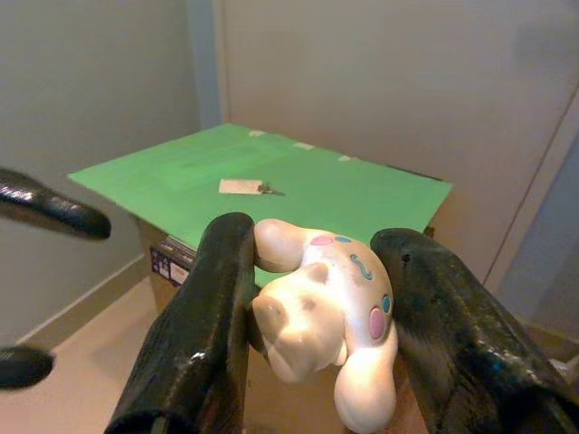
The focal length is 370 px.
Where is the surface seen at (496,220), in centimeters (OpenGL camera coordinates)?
(49.7, -1.7, -88.3)

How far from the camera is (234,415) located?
6.5 cm

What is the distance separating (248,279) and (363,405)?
3.6 centimetres

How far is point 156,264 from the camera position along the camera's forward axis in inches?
21.22

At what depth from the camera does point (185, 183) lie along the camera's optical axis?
0.690 m

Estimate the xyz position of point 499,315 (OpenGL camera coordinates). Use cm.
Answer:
(3.6, -1.8, -6.3)

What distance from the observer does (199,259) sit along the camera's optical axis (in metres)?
0.080

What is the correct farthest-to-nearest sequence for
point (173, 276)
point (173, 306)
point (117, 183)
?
1. point (117, 183)
2. point (173, 276)
3. point (173, 306)

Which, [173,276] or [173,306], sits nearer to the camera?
[173,306]

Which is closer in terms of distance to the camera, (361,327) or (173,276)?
(361,327)

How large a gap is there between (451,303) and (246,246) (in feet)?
0.156

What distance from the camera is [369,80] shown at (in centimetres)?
89.8

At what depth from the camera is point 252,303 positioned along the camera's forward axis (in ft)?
0.273

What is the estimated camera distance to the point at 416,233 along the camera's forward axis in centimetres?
9.4

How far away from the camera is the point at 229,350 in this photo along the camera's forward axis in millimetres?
60

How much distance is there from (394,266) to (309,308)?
2.4 centimetres

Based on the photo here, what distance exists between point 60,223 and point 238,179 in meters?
0.554

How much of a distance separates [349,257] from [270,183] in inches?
24.03

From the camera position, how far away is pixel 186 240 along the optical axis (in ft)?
1.760

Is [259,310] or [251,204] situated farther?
[251,204]

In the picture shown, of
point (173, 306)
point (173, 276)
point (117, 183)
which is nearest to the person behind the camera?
point (173, 306)

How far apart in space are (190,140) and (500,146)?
714 mm

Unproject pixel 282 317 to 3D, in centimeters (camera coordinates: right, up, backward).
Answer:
(-0.2, -2.2, -7.8)
